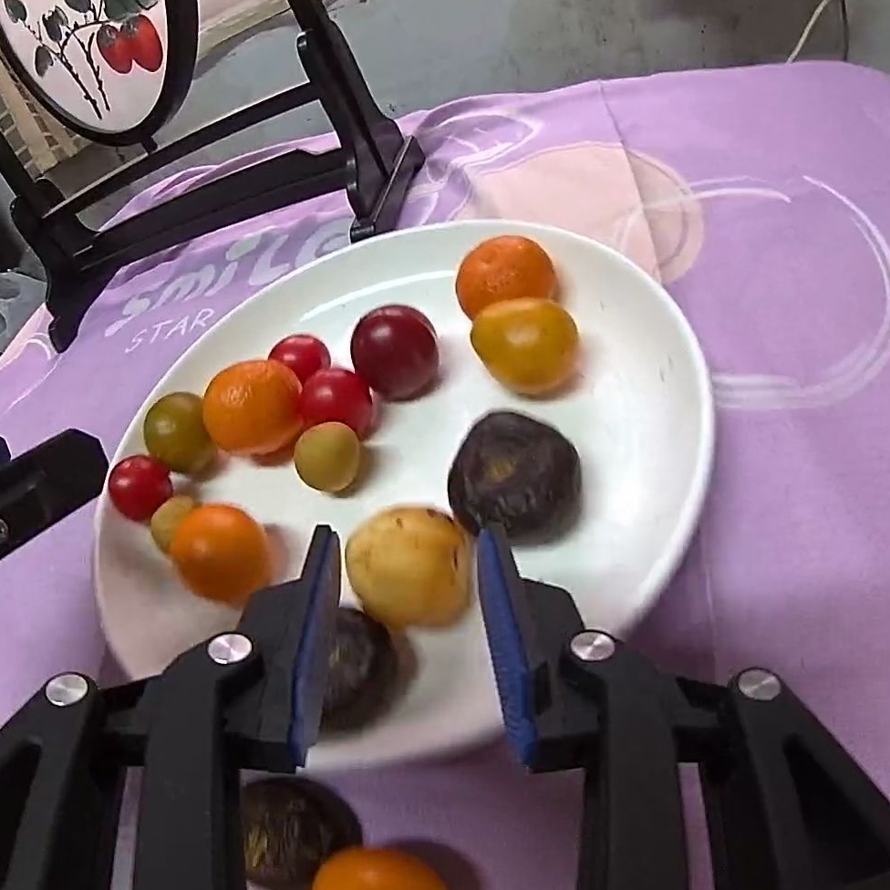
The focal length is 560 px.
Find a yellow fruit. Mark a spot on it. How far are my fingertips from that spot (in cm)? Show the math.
Where the fingertips would meet: at (418, 556), depth ≈ 12.9 cm
Yellow fruit: at (409, 567), depth ≈ 15.1 cm
Ahead = object depth − fingertip depth = 15.1 − 12.9 = 2.2 cm
Right of the fingertips ≈ -0.2 cm
Down from the fingertips ≈ 0.9 cm
Total distance = √(ahead² + right² + down²) = √(2.2² + (-0.2)² + 0.9²) = 2.4 cm
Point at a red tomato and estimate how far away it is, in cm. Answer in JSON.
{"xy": [140, 487], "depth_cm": 21.8}
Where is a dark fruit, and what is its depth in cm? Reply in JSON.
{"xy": [289, 832], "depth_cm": 12.3}
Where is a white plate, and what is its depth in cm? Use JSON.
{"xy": [677, 389], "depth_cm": 17.5}
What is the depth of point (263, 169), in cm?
38.4
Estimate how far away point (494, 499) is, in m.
0.17
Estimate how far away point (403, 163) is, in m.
0.39
